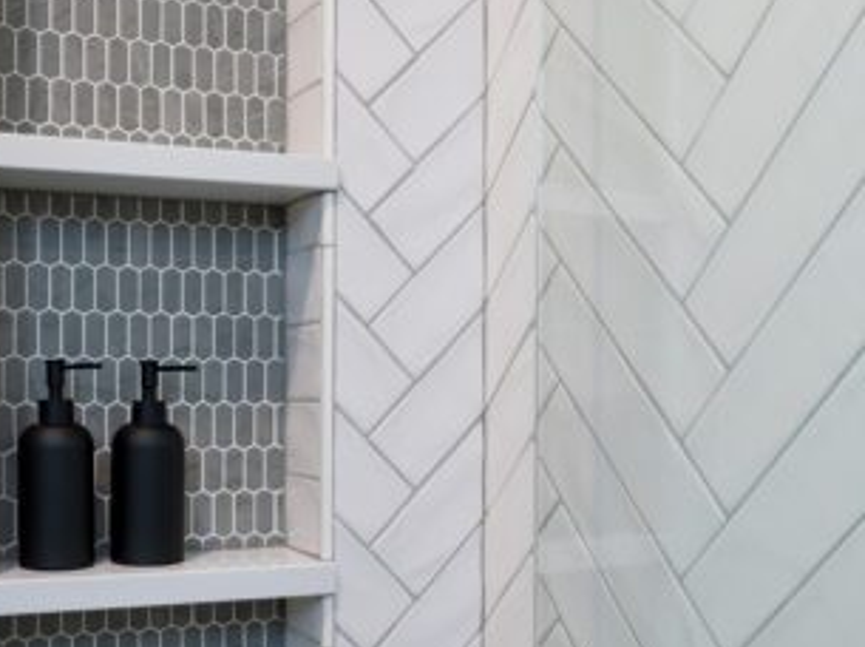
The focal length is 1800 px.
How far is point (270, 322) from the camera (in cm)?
178.8
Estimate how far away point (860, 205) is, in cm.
106.0
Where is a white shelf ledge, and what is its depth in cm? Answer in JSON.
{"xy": [163, 583], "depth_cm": 160.6}
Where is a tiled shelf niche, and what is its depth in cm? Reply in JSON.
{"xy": [151, 268], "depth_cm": 173.6}
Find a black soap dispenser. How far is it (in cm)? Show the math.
Position in the image: (55, 480)
Edges: (55, 568), (58, 358)
Size in the image = sqrt((58 - 55)**2 + (568 - 358)**2) = 210 px
Physical size ~ 18.7 cm
Depth = focal length * physical size / size in the image = 1800 * 18.7 / 210 = 160.3 cm
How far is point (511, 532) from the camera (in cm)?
169.9
